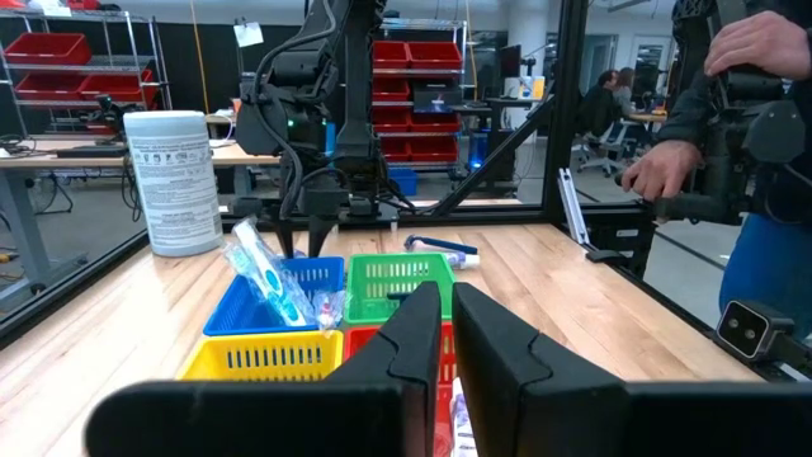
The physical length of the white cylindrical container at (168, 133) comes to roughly 20.9 centimeters.
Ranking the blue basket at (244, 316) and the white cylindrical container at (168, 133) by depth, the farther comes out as the white cylindrical container.
